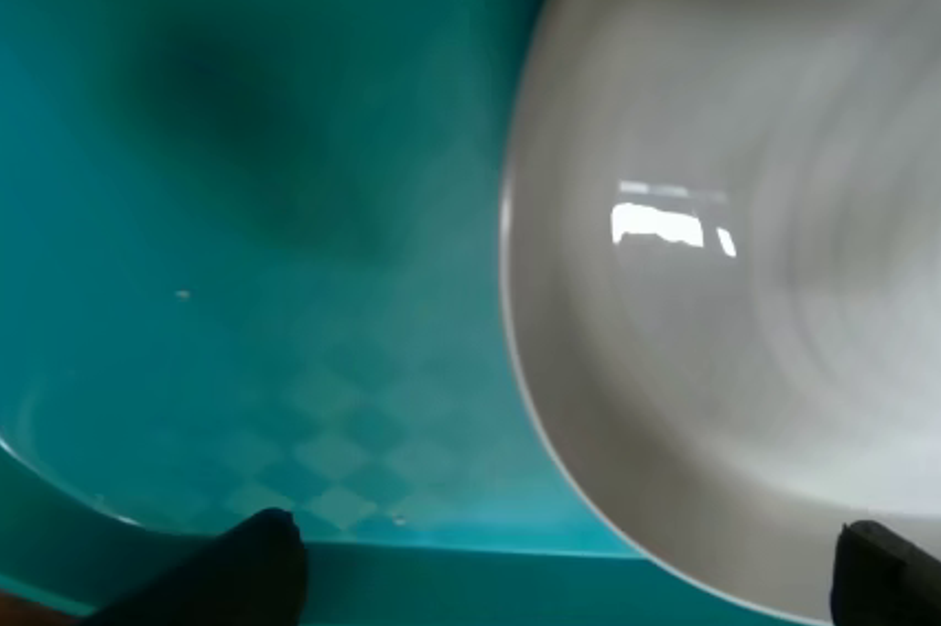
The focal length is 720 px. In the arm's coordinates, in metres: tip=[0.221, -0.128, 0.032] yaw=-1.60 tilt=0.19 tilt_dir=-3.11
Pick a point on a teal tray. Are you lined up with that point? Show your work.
Teal tray: at (188, 82)
Spot straight below the gripper: (564, 390)
Error right in the picture ≈ -0.051 m
Error up in the picture ≈ 0.049 m
Picture right, in the arm's axes = (cos(yaw), sin(yaw)) = (cos(-1.60), sin(-1.60)) = (-0.029, -1.000)
Picture up, in the arm's axes = (-sin(yaw), cos(yaw)) = (1.000, -0.029)
Move = error right × picture right + error up × picture up = -0.051 × (-0.029, -1.000) + 0.049 × (1.000, -0.029) = (0.050, 0.050) m
New position = tip + move = (0.221, -0.128) + (0.050, 0.050) = (0.271, -0.078) m
Length of the move = √(0.050² + 0.050²) = 0.071 m
Lined up (within 0.02 m)? 0.071 ≥ 0.02, so no
